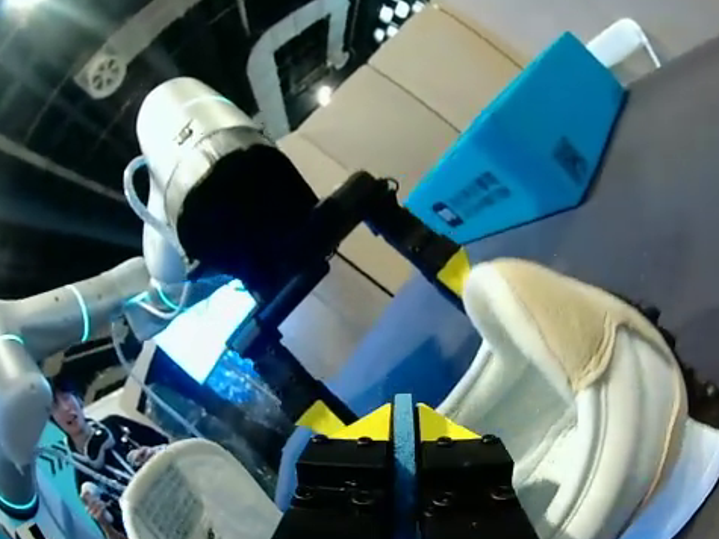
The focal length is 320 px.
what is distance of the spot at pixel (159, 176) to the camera about 21 cm
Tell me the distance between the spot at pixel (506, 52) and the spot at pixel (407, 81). about 86 cm
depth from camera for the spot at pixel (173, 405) about 196 cm
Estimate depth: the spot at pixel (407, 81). about 221 cm
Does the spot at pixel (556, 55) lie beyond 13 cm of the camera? yep
